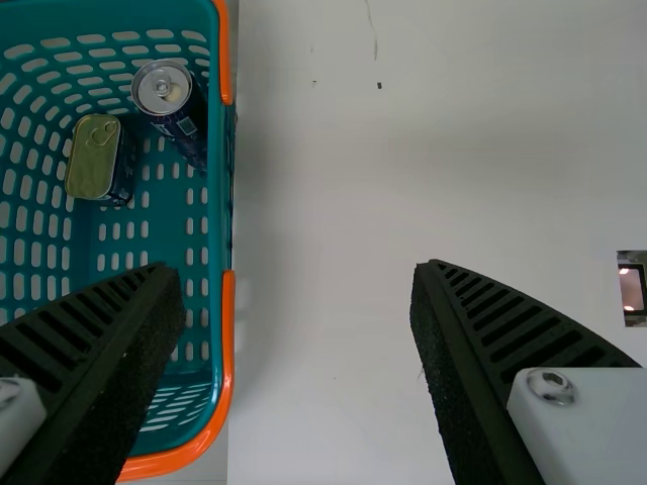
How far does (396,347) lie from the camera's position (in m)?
0.309

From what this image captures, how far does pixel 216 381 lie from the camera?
0.252 meters

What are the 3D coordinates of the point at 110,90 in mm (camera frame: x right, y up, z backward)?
(-239, 164, -439)

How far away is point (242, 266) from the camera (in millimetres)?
326

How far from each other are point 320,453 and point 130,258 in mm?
320

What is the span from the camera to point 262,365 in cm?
31.1

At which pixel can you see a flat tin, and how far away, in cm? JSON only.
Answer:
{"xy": [93, 163], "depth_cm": 44.2}

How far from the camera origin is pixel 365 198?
332 millimetres

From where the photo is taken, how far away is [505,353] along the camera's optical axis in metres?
0.082

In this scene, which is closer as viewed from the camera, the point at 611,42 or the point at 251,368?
the point at 251,368

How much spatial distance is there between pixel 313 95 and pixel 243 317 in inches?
7.94

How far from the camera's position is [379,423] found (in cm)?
30.0

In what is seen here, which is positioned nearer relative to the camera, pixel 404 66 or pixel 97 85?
pixel 404 66

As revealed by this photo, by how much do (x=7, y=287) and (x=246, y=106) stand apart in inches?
11.20

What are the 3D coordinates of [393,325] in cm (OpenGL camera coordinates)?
(5.6, -7.1, -31.2)

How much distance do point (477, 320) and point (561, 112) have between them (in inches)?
12.88

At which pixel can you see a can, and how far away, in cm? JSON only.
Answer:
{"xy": [173, 102], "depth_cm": 34.0}

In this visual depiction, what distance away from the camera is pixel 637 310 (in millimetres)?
320

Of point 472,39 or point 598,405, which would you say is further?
point 472,39
